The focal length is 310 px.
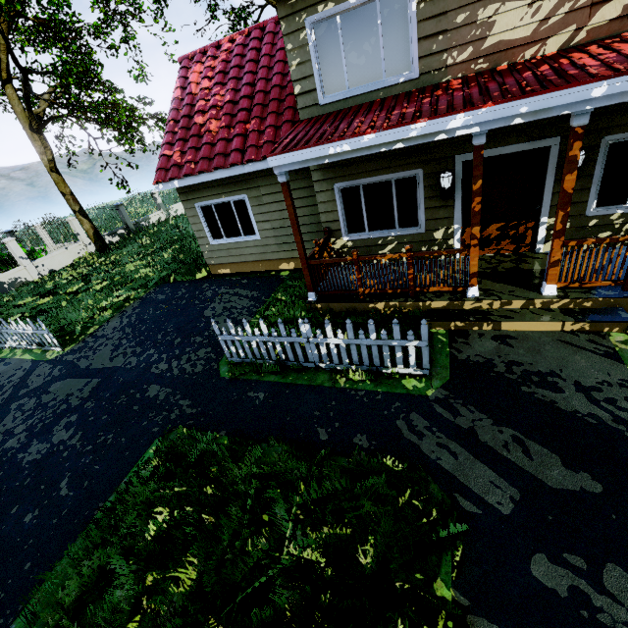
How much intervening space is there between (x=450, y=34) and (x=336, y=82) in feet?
7.07

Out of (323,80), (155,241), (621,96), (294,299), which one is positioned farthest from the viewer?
(155,241)

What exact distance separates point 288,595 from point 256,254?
8934 millimetres

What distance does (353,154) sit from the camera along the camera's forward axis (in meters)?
5.18

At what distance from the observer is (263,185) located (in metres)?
9.04

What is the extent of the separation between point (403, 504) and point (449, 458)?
0.87 meters

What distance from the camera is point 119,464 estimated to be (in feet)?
16.5

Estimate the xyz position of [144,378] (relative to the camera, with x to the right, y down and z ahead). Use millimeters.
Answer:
(-3721, 1413, 6902)

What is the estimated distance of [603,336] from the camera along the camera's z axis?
4953 mm

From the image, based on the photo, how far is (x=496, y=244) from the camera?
7113 millimetres

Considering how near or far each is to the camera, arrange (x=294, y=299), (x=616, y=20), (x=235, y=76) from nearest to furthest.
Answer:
(x=616, y=20)
(x=294, y=299)
(x=235, y=76)

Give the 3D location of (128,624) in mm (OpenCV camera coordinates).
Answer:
(-1900, 3174, 3209)

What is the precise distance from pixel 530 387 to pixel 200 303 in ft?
27.1

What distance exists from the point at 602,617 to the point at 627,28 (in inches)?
298

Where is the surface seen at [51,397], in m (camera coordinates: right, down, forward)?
(-5.89, 1.88, 7.05)

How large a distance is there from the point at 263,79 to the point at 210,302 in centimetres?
640

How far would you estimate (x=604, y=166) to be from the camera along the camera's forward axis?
5.77 metres

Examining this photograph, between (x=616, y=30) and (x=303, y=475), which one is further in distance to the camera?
(x=616, y=30)

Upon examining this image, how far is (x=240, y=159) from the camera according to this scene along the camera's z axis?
8.38 metres

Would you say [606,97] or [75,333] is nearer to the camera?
[606,97]

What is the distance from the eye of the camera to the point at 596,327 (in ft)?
16.5

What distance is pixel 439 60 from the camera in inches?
223

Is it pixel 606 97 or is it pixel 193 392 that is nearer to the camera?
pixel 606 97
